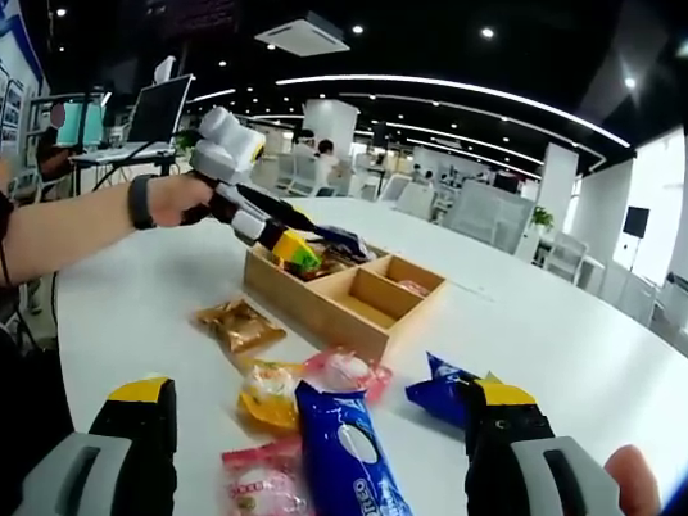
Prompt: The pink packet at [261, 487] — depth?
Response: Roughly 95 mm from the viewpoint.

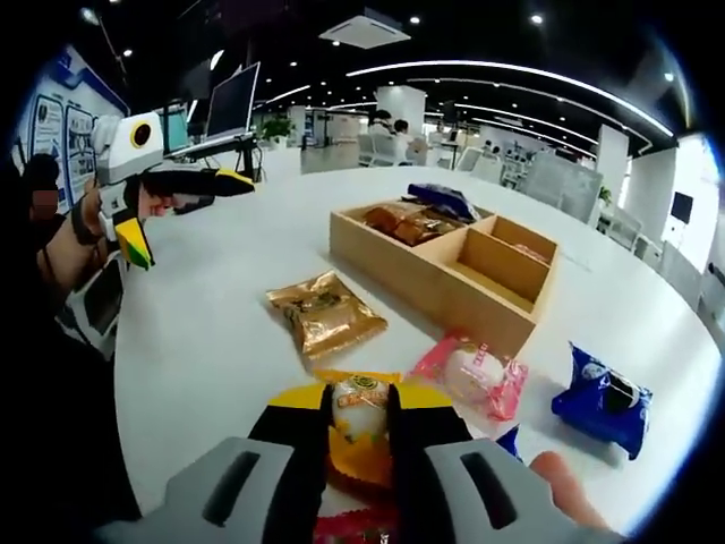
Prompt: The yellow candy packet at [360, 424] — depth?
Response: Roughly 88 mm from the viewpoint.

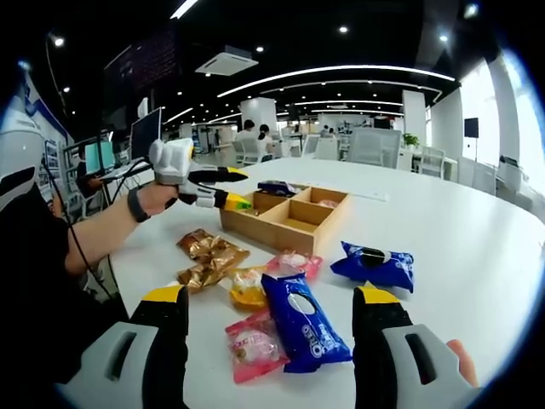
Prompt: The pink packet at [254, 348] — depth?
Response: Roughly 114 mm from the viewpoint.

